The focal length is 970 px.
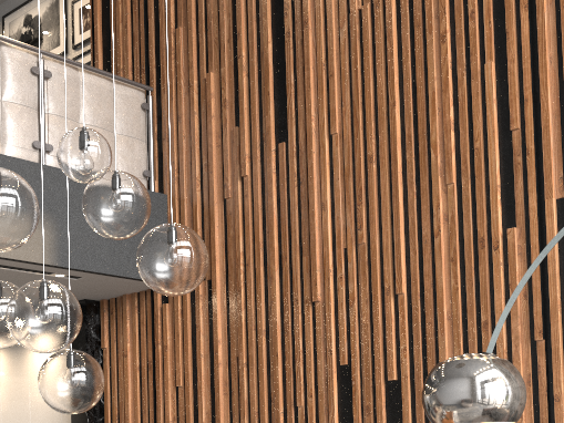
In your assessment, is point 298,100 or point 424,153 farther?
point 298,100

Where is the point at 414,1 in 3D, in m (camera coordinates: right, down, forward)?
(0.71, -1.08, 5.48)

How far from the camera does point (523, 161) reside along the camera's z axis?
4838 millimetres

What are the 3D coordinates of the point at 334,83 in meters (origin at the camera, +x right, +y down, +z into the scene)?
(0.30, -0.70, 5.77)

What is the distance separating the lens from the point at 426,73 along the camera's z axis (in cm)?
536

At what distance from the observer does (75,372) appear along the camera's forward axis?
3.44 metres

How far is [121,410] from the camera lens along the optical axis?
667 centimetres

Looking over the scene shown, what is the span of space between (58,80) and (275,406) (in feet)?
7.98

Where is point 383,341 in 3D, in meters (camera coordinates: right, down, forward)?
(0.55, 0.69, 5.22)

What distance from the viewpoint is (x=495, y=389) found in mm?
2787

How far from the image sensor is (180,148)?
262 inches

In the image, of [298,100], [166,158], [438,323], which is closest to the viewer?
[438,323]

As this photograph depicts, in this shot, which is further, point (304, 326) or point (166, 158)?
point (166, 158)

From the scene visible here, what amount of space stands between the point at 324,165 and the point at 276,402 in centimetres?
139

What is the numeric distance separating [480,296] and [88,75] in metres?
3.08

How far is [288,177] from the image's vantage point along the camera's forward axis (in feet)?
19.5

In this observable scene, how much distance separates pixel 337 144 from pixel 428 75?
673 millimetres

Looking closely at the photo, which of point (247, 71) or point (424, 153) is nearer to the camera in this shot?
point (424, 153)

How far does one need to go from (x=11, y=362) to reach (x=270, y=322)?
302 cm

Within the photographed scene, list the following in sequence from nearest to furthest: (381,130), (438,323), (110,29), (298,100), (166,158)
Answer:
(438,323), (381,130), (298,100), (166,158), (110,29)

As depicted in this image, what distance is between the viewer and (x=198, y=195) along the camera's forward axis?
21.2 ft

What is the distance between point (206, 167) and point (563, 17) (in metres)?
2.52

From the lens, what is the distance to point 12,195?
2.76 meters
